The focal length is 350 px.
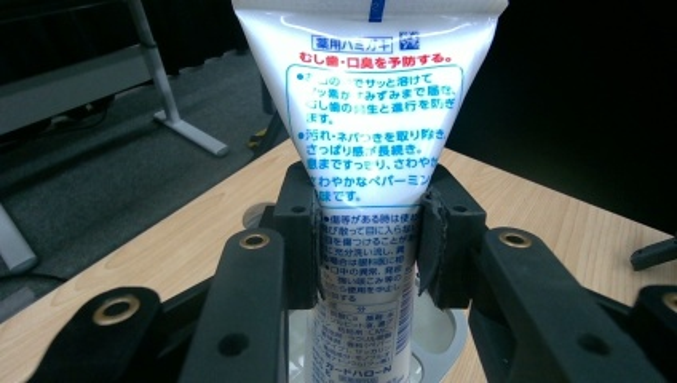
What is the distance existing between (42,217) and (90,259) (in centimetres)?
31.5

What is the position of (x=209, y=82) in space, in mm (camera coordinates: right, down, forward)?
(-762, -650, 2046)

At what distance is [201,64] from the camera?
2.207m

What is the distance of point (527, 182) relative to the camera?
44.3 centimetres

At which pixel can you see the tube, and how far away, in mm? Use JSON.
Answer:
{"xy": [363, 120], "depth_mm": 87}

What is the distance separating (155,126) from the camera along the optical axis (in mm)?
1670

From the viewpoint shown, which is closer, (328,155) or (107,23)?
(328,155)

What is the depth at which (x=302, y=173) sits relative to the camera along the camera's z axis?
10.2 cm

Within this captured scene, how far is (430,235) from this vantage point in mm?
89

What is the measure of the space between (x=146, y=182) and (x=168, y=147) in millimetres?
241

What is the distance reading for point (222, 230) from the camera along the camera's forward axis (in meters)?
0.369

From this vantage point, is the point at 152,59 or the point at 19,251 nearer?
the point at 19,251

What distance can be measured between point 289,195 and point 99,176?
1.615 metres

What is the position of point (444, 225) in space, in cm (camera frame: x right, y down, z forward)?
(2.5, 0.8, 8.1)

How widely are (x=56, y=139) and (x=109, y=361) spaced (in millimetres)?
1992

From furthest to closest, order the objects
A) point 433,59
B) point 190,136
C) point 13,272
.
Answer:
point 190,136, point 13,272, point 433,59

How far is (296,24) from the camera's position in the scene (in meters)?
0.083

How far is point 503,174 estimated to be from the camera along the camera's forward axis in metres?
0.454
